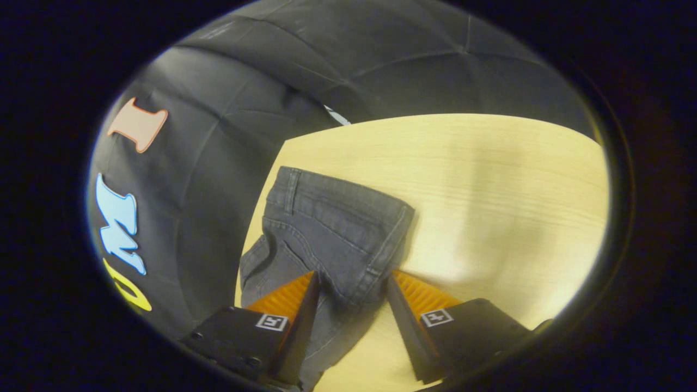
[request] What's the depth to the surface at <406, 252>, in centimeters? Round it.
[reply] The depth is 14 cm.
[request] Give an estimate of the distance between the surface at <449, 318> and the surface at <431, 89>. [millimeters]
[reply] The distance is about 461 mm.
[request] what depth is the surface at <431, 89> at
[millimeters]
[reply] The camera is 296 mm from the surface at <431, 89>.
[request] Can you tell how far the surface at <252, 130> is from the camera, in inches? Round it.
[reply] Somewhere near 17 in.
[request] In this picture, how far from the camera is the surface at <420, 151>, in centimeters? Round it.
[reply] It's roughly 17 cm from the lens.
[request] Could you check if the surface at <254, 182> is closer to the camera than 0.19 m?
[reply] No.
